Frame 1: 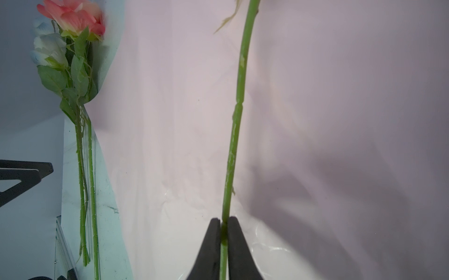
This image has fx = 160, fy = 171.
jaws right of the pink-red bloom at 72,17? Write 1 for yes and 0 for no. 1
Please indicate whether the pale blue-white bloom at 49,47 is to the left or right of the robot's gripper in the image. Left
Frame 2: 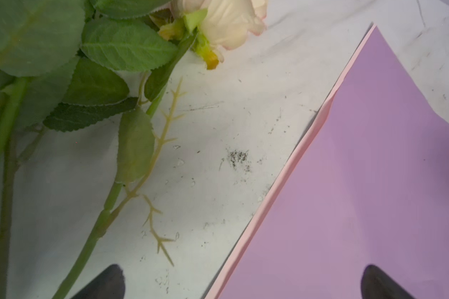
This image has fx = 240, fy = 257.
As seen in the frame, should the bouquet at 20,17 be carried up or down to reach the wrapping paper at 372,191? Down
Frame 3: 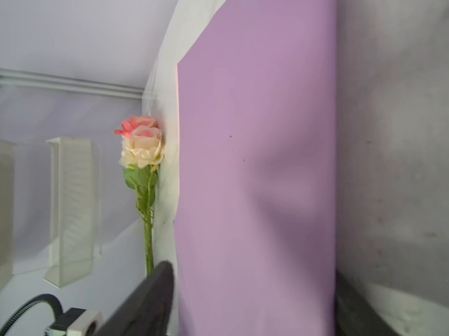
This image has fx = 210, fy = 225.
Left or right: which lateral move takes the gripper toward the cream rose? Left
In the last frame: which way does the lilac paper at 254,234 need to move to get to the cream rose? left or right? Left
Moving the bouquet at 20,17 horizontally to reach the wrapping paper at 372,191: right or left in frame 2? Right
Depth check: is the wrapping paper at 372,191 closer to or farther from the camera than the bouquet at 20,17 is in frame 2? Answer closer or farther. Farther
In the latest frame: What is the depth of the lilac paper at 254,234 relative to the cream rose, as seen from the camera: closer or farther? Closer
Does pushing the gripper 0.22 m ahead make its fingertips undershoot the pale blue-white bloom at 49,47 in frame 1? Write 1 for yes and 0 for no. 1
